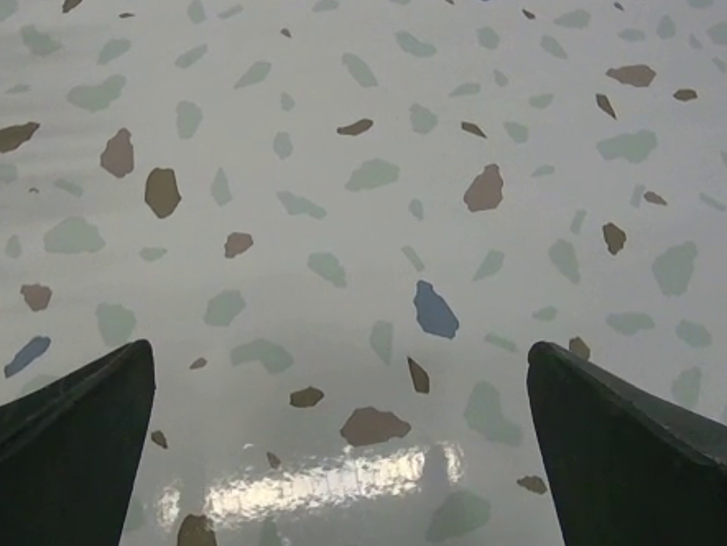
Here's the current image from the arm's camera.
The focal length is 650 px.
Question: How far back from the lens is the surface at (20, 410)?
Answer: Estimated at 3.9 in.

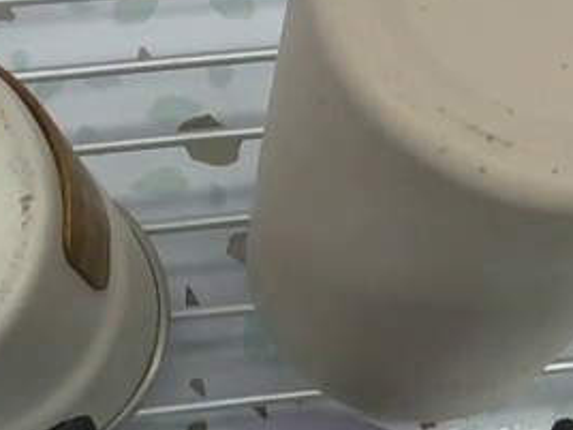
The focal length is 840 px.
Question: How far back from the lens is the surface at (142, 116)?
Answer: Estimated at 11.0 in.

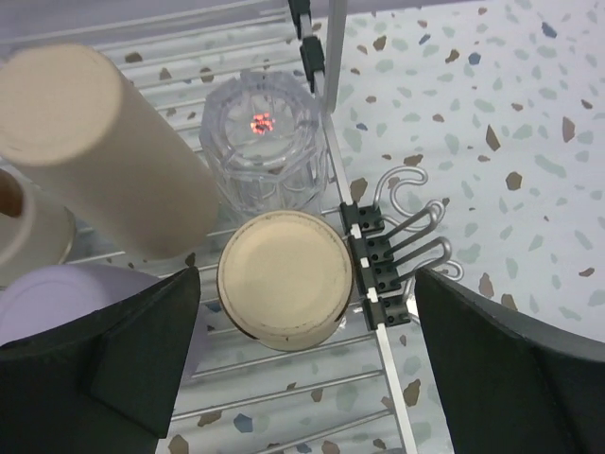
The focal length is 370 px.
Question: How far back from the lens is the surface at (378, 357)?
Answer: Estimated at 11.3 in.

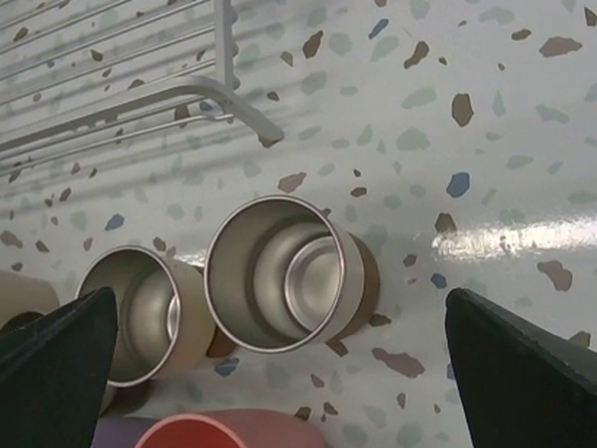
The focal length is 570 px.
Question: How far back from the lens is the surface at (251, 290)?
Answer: Estimated at 12.8 in.

